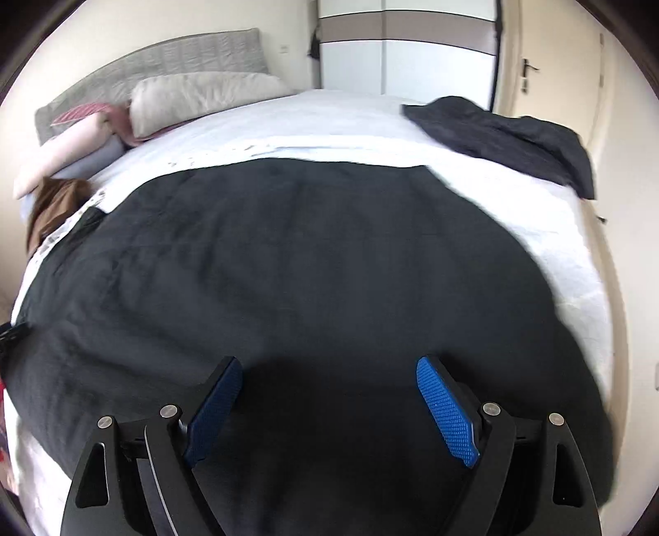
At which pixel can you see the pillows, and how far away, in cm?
(198, 95), 85.2 cm

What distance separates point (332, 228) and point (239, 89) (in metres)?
1.350

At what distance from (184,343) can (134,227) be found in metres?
0.155

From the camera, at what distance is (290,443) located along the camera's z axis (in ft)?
0.304

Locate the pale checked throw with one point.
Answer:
(569,248)

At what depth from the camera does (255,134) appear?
22.07 inches

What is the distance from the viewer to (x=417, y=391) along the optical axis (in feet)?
0.348

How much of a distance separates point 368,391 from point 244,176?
0.233 metres

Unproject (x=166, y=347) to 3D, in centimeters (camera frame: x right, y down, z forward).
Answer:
(-9.3, 3.4, 12.0)

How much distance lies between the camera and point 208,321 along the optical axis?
0.431 ft

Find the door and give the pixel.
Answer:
(548, 70)

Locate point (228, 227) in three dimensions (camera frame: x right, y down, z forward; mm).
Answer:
(-78, -46, 181)

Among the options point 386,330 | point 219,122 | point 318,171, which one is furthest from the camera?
point 219,122

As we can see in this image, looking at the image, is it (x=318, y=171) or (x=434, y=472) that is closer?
(x=434, y=472)

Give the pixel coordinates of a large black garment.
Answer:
[288,268]

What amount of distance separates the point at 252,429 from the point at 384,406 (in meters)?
0.059

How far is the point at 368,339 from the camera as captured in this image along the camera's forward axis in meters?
0.124

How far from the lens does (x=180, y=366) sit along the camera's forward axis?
0.372 ft

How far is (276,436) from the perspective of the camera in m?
0.095

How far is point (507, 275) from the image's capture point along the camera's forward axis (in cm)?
14.4

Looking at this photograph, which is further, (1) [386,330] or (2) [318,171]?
(2) [318,171]
